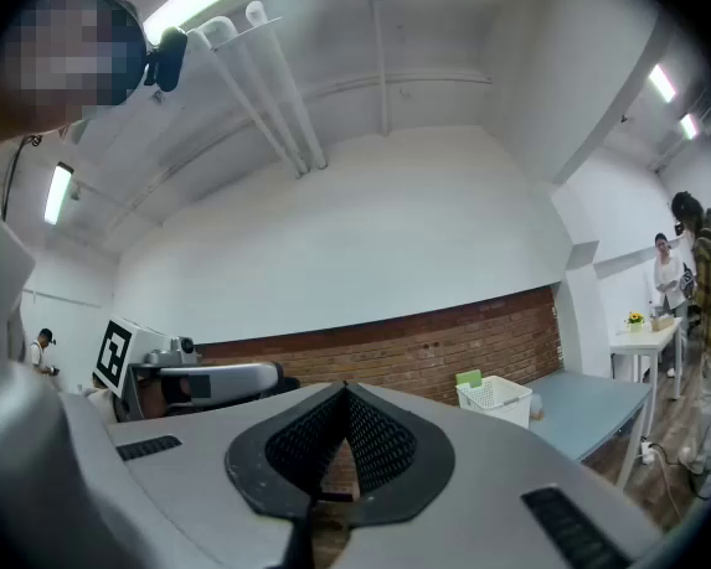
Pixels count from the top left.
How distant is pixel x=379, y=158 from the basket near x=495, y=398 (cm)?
190.6
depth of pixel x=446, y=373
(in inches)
43.8
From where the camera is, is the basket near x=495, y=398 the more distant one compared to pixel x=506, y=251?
nope
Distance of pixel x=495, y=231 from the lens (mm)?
1155
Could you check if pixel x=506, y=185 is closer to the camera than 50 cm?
nope
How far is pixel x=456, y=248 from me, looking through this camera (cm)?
116.2
